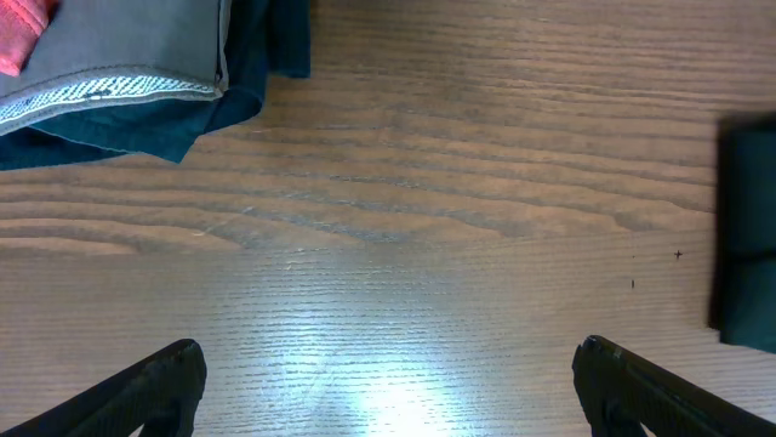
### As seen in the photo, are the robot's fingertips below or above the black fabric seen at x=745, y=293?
Below.

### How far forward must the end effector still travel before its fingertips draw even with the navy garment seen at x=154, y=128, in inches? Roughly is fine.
4 in.

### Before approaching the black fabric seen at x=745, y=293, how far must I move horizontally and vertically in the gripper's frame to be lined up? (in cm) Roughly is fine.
Right 24 cm, down 9 cm.

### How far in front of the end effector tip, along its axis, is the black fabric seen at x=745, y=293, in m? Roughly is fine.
0.14 m.

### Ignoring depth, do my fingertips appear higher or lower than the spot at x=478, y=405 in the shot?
Higher.

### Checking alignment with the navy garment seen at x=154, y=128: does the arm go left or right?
Left.

